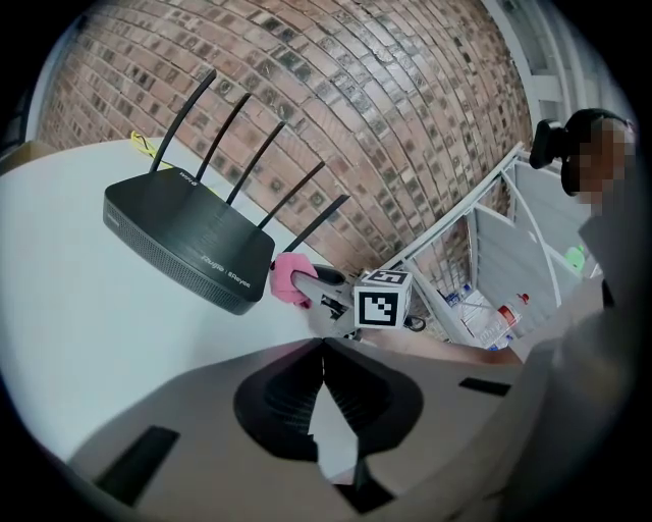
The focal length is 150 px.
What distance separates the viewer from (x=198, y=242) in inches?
6.46

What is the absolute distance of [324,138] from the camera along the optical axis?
1.291 ft

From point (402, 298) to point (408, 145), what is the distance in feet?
1.78

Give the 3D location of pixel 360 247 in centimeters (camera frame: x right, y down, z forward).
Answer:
(15.1, -4.6, 64.2)

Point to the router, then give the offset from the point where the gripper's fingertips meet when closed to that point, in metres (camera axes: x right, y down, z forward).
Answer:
[187, 240], offset (-0.176, -0.076, 0.042)

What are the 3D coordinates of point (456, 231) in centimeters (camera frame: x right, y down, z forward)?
(71.5, -14.2, 67.6)

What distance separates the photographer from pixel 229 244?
21.1 centimetres

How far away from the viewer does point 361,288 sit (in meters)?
0.20

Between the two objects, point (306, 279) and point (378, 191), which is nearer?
point (306, 279)

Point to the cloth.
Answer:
(286, 279)

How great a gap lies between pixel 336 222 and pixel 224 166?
425mm

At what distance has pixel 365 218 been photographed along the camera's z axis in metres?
0.57

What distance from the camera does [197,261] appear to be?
0.15 metres

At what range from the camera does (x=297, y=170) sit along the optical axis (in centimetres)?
43.9

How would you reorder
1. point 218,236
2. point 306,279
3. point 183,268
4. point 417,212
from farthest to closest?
point 417,212 → point 306,279 → point 218,236 → point 183,268

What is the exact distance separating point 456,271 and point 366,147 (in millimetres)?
1020

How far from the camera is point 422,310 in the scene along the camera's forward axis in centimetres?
104.6

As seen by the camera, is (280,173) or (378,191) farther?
(378,191)

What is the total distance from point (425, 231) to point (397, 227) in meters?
0.13
